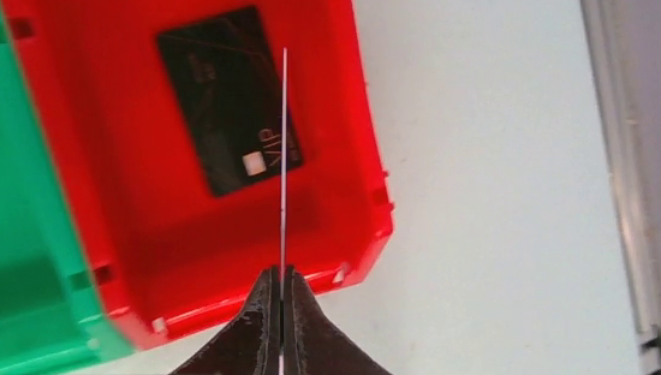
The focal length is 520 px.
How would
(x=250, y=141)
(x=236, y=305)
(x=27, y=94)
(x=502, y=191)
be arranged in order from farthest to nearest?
(x=502, y=191)
(x=250, y=141)
(x=236, y=305)
(x=27, y=94)

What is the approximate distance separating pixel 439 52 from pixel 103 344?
0.23 meters

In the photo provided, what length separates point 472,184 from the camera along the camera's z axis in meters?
0.33

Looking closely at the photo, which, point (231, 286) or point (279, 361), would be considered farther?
point (231, 286)

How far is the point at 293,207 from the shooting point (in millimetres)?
283

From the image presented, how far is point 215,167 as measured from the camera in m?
0.27

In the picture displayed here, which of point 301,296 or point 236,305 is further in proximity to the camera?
point 236,305

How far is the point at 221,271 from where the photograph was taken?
0.25 m

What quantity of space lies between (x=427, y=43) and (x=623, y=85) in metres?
0.15

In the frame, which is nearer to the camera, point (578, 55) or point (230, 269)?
point (230, 269)

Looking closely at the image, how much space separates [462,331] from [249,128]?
7.56 inches

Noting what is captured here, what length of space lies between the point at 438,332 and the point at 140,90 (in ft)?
0.76

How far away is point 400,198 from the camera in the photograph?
31.1 cm

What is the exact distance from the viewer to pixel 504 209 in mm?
336

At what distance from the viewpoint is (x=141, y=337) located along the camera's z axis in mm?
212

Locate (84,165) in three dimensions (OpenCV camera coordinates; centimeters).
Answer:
(-8.8, -0.8, 17.9)

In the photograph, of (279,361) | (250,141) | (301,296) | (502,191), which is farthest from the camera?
(502,191)

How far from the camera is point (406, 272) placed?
1.050ft

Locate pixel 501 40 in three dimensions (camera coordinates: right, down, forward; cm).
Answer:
(9.9, -8.5, 31.7)

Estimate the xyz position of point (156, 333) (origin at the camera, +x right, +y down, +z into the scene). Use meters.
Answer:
(-0.077, 0.064, 0.219)

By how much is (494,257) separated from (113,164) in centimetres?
23.7

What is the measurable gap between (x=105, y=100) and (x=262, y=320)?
18.8 cm

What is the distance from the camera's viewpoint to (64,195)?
0.581 ft
